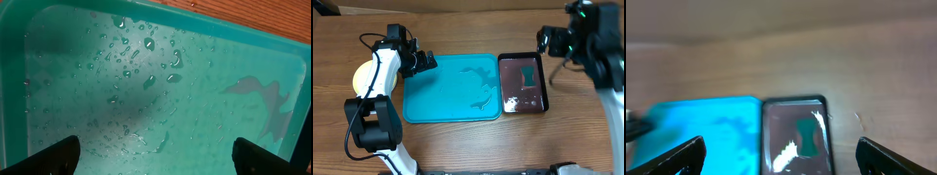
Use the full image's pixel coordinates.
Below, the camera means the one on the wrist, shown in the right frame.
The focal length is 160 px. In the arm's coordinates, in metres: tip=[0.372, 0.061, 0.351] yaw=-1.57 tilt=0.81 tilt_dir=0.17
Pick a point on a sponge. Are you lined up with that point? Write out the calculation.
Sponge: at (807, 132)
Going straight down, the gripper lands at: (803, 146)
Offset right in the image ≈ 0.011 m
Offset up in the image ≈ 0.037 m
Image right, in the arm's axes = (cos(yaw), sin(yaw)) = (cos(-1.57), sin(-1.57)) = (0.001, -1.000)
Image up, in the arm's axes = (-sin(yaw), cos(yaw)) = (1.000, 0.001)
Move = offset right × image right + offset up × image up = 0.011 × (0.001, -1.000) + 0.037 × (1.000, 0.001) = (0.037, -0.011) m
New position = tip + move = (0.372, 0.061) + (0.037, -0.011) = (0.409, 0.050) m
Distance to move = √(0.037² + (-0.011)²) = 0.039 m
Lined up (within 0.02 m)? 0.039 ≥ 0.02, so no
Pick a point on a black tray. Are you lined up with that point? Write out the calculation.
Black tray: at (771, 136)
Going straight down, the gripper lands at: (803, 146)
Offset right in the image ≈ -0.090 m
Offset up in the image ≈ 0.027 m
Image right, in the arm's axes = (cos(yaw), sin(yaw)) = (cos(-1.57), sin(-1.57)) = (0.001, -1.000)
Image up, in the arm's axes = (-sin(yaw), cos(yaw)) = (1.000, 0.001)
Move = offset right × image right + offset up × image up = -0.090 × (0.001, -1.000) + 0.027 × (1.000, 0.001) = (0.027, 0.090) m
New position = tip + move = (0.372, 0.061) + (0.027, 0.090) = (0.399, 0.151) m
Distance to move = √(0.027² + 0.090²) = 0.094 m
Lined up (within 0.02 m)? 0.094 ≥ 0.02, so no
